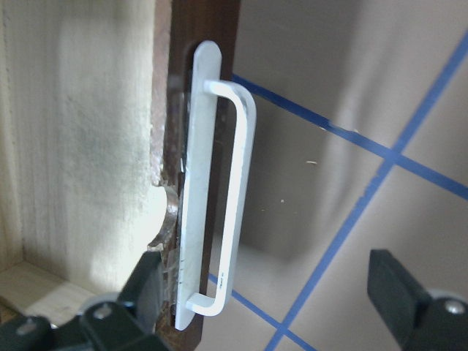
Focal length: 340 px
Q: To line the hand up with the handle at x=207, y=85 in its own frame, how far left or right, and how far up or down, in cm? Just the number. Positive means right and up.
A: [-3.1, 8.0]
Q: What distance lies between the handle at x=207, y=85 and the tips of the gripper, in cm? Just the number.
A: 9.9
